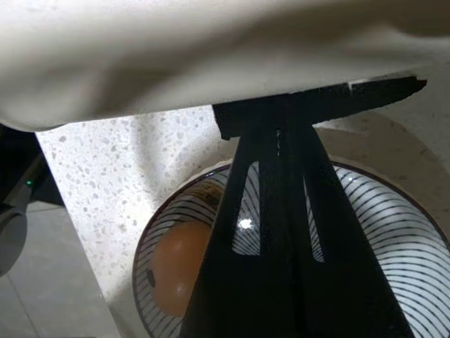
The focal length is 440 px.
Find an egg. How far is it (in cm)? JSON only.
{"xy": [179, 253], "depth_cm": 23.6}
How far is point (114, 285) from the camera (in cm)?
29.6
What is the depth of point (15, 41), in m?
0.070
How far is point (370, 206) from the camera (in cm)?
21.6
